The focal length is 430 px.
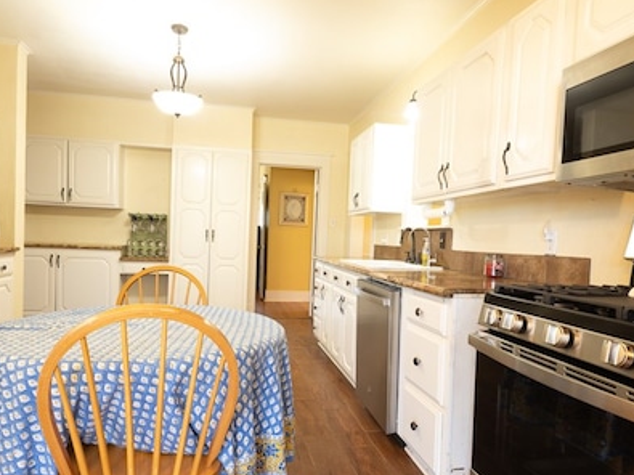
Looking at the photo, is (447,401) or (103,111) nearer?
(447,401)

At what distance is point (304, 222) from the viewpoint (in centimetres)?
729

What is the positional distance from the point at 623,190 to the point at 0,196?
4.08 meters

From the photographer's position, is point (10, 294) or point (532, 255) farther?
point (10, 294)

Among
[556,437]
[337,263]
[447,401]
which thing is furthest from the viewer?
[337,263]

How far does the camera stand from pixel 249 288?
511cm

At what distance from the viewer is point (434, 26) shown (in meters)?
3.13

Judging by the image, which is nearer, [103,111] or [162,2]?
[162,2]

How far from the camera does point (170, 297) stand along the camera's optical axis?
286cm

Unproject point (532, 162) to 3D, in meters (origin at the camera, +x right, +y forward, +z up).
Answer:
(0.89, 1.82, 0.30)

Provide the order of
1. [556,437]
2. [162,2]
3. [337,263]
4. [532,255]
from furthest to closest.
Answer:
1. [337,263]
2. [162,2]
3. [532,255]
4. [556,437]

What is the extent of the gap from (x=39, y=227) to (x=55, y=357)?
15.4ft

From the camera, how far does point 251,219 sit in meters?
5.08

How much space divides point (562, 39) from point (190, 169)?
3.94 m

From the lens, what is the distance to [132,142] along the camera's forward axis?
4.94 metres

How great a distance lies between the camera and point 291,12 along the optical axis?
2.96m

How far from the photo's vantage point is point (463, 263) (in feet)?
9.43

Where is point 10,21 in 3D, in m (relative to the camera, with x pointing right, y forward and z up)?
(-2.23, 3.20, 1.56)

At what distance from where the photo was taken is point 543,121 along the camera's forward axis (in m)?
1.78

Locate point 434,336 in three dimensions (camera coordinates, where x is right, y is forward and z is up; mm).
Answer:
(529, 1940, -451)

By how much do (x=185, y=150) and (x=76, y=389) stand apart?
4.02 meters

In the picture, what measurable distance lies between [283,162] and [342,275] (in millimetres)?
2519

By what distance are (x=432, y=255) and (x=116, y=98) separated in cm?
388
